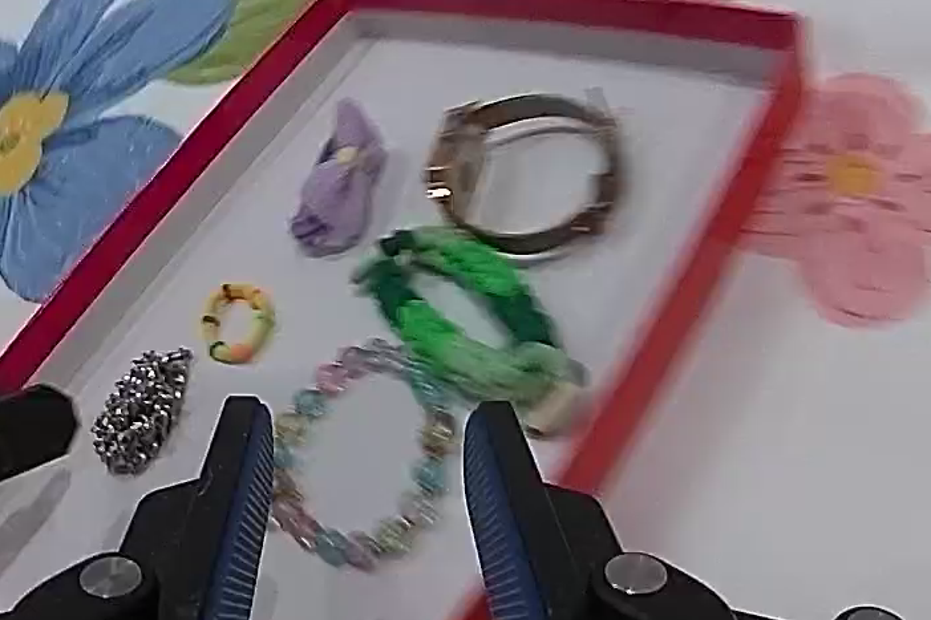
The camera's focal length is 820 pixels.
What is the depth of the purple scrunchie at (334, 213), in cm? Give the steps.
Real size ≈ 5.2 cm
Opposite edges: (318, 255), (366, 117)
Apparent size = √((366 − 318)² + (255 − 117)²) = 146 px
Depth = focal length × real size / apparent size = 820 × 5.2 / 146 = 29.2 cm
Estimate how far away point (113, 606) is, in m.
0.075
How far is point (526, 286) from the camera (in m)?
0.219
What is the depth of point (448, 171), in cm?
25.2
